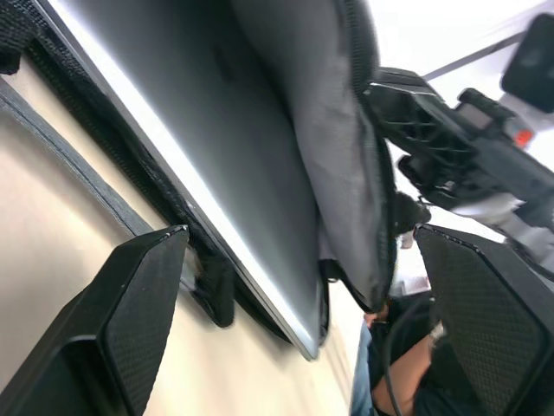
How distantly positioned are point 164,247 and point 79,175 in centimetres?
4.1

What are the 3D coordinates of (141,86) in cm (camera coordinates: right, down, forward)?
(-4.8, -4.2, 11.9)

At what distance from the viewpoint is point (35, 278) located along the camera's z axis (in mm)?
81

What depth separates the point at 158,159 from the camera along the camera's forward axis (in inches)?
4.70

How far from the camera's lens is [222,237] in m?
0.142

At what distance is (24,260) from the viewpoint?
8.0 cm

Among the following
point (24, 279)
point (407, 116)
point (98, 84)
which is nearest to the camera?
point (24, 279)

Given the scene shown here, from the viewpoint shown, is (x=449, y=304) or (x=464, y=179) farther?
(x=464, y=179)

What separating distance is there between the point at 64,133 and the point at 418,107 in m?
0.143

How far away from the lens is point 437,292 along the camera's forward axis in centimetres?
8.8

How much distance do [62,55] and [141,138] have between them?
32 mm

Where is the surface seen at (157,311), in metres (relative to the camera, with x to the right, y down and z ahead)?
(-0.028, 0.024, 0.078)

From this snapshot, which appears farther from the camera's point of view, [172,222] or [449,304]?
[172,222]

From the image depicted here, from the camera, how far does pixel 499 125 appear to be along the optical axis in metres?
0.172

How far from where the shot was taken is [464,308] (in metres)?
0.076

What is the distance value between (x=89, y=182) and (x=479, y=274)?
10.8cm

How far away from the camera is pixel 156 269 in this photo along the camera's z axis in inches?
3.10

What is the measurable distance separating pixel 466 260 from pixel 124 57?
11.7cm

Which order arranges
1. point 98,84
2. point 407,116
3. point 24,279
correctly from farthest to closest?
point 407,116 > point 98,84 > point 24,279

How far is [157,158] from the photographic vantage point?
119mm

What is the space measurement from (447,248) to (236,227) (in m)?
0.089

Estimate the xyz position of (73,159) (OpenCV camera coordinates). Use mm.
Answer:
(-61, -14, 101)

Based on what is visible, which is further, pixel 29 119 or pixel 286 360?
pixel 286 360
